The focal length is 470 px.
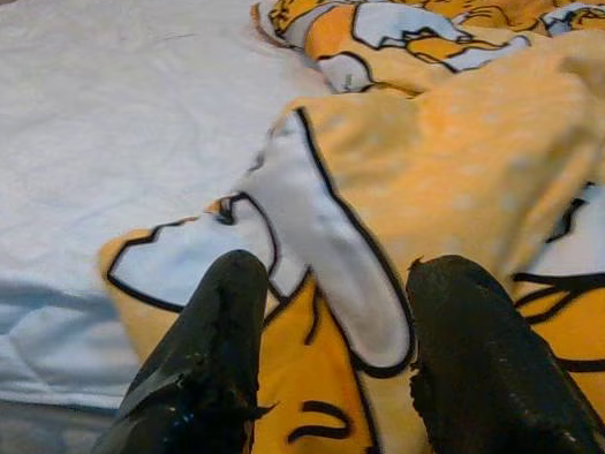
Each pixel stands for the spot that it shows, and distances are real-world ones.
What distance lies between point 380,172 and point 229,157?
0.725ft

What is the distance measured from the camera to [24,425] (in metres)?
0.39

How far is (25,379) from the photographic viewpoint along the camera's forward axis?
36.5cm

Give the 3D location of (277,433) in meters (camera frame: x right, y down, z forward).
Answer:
(-0.015, 0.124, 0.278)

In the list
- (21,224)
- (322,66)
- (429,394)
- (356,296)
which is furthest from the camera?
(322,66)

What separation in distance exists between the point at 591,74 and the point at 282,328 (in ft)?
1.05

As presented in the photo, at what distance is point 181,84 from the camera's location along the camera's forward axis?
64.3 cm

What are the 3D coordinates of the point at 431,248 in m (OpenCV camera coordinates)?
(0.070, 0.012, 0.254)

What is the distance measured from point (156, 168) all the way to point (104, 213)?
76 mm

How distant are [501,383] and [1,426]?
469 mm

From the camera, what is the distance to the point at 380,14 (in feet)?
1.82

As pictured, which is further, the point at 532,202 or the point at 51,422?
the point at 51,422

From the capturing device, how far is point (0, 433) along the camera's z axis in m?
0.41

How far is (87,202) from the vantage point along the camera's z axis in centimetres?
44.0

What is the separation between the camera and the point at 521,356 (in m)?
0.07

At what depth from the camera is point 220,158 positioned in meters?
0.47

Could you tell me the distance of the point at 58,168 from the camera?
49.6 cm

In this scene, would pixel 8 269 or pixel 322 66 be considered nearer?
pixel 8 269

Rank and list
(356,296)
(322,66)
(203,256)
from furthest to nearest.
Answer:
(322,66), (203,256), (356,296)

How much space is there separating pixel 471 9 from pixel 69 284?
650mm

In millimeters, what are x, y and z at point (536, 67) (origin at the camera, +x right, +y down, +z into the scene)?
(184, -126, 371)

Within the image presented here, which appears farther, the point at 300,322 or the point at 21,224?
the point at 21,224

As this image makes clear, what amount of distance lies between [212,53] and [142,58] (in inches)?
4.63
